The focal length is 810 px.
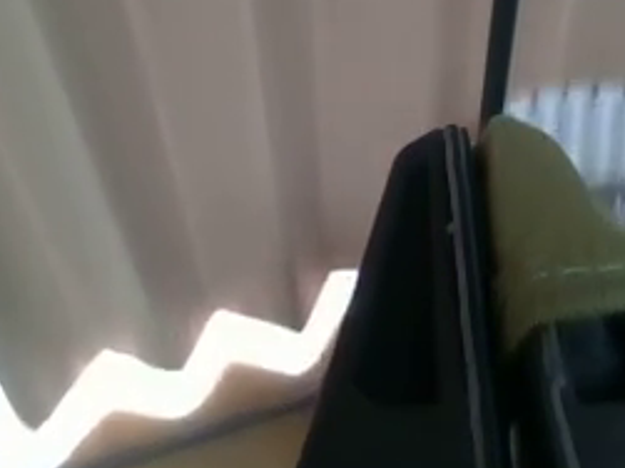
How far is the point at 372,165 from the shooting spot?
3.426 ft

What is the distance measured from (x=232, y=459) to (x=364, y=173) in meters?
0.419

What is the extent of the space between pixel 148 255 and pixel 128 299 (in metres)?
0.070

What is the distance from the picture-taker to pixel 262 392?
1.182 metres

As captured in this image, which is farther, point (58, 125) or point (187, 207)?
point (187, 207)

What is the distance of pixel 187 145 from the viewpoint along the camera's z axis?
36.29 inches

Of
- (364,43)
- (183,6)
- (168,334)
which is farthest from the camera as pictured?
(168,334)

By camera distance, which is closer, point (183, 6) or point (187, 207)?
point (183, 6)

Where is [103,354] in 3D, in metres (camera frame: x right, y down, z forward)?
(-0.270, 0.155, 1.124)

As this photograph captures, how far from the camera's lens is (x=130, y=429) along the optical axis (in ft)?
3.789

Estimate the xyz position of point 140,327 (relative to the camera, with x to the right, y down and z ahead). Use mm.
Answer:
(-215, 116, 1087)

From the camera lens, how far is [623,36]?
1028 mm

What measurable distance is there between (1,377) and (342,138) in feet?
1.658

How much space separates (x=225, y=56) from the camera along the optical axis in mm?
823

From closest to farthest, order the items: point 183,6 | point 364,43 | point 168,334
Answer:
point 183,6, point 364,43, point 168,334

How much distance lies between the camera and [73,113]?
817mm

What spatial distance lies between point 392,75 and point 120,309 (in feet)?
1.447

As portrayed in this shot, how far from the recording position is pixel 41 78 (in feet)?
2.578

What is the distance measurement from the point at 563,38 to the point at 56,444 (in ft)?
2.777

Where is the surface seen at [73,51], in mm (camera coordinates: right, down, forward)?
(-218, -170, 779)

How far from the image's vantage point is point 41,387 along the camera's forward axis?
1.113 meters

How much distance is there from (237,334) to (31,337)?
0.912 ft

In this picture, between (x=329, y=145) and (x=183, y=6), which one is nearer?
(x=183, y=6)
